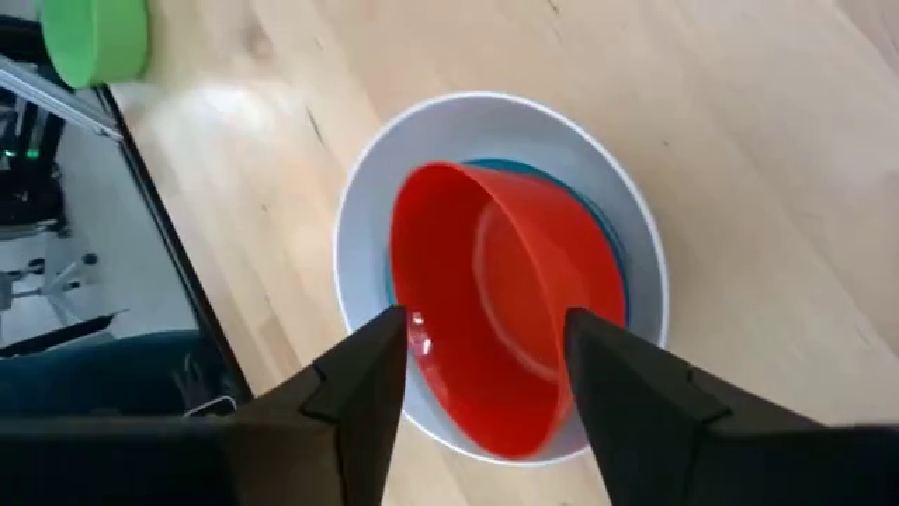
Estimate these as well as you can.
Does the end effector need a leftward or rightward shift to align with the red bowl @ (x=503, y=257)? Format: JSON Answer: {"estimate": "right"}
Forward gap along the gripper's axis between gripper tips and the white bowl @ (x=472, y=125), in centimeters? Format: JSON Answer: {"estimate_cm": 11.2}
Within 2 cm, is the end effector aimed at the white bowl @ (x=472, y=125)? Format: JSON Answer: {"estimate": false}
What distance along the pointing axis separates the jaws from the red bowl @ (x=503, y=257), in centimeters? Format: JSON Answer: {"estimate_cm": 10.3}
